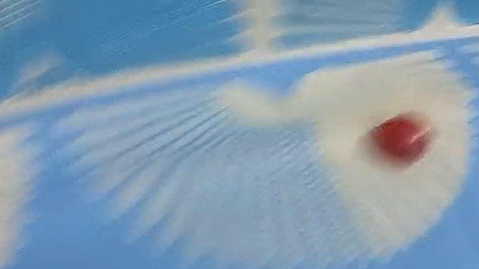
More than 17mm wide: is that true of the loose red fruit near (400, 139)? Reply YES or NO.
YES.

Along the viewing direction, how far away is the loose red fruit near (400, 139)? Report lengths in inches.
~11.7in.

